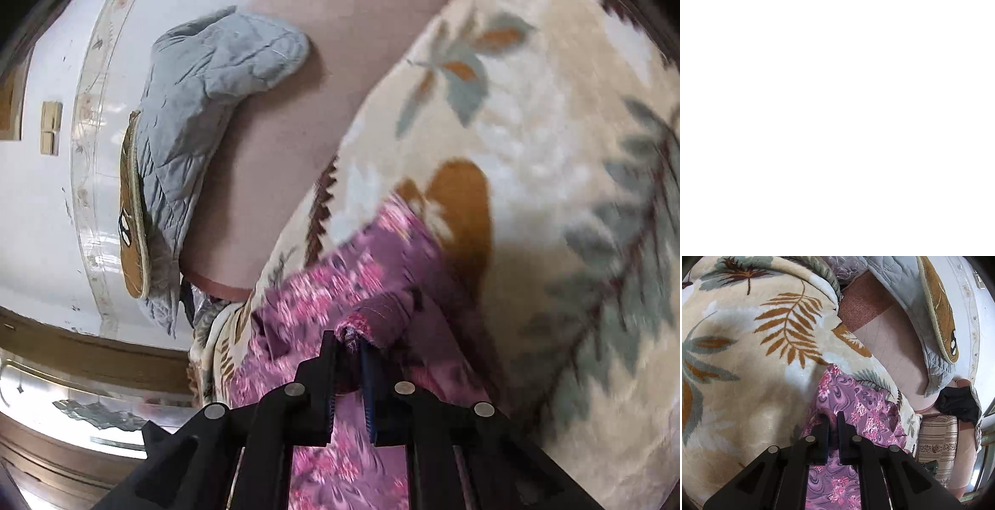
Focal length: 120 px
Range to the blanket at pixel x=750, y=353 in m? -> 0.110 m
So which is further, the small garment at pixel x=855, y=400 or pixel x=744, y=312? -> the small garment at pixel x=855, y=400
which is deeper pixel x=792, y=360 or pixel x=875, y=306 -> pixel x=875, y=306
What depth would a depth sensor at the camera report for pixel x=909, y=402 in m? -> 0.533 m
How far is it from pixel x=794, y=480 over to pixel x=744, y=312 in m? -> 0.182 m
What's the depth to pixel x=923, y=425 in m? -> 0.656 m
